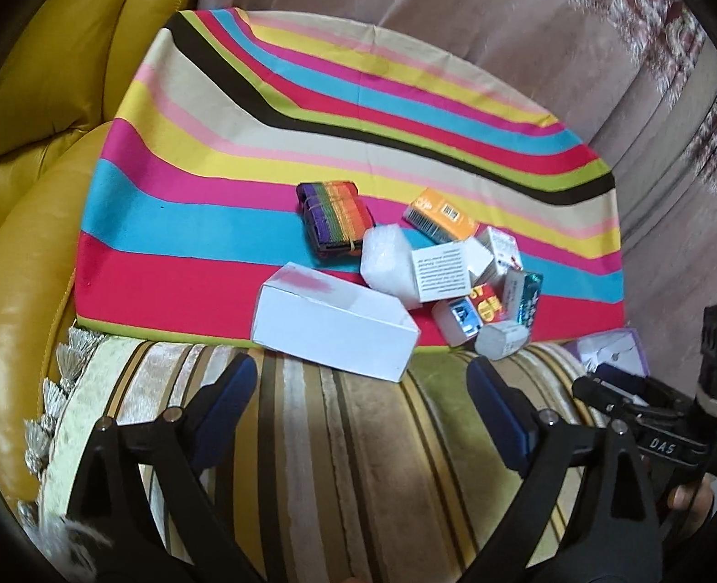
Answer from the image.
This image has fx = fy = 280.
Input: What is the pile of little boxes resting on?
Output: The little boxes are resting on a brightly striped cloth.
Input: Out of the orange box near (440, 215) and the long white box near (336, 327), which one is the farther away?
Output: The orange box
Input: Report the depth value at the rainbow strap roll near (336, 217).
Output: 22.3 centimetres
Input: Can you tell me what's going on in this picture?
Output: A gripper with two dark fingers faces a colourful striped cloth holding a rainbow-striped bundle, a white carton and several small boxes, with a striped cushion in front and a yellow seat to the left.
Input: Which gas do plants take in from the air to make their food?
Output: Carbon dioxide
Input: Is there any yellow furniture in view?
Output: Yes, a shiny yellow seat is visible on the left side.
